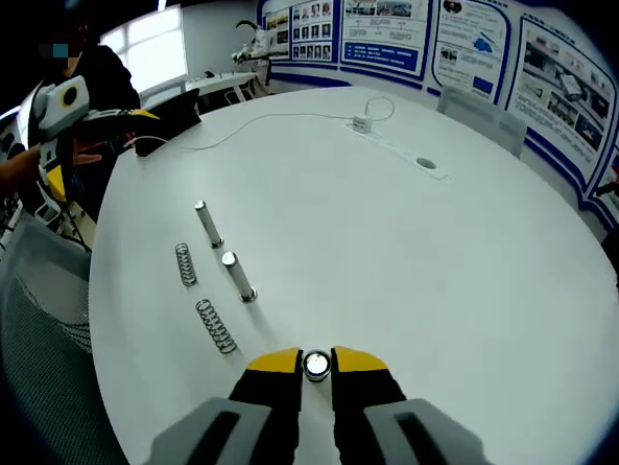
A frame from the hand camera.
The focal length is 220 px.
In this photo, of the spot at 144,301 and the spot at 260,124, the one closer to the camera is the spot at 144,301.
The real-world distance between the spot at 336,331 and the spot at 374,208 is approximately 6.5 in.
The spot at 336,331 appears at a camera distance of 6.6 in.
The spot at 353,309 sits 7.1 in from the camera.
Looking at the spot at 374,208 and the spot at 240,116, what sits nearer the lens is the spot at 374,208.
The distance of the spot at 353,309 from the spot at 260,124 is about 19.3 in.
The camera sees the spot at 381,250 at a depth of 8.9 in.
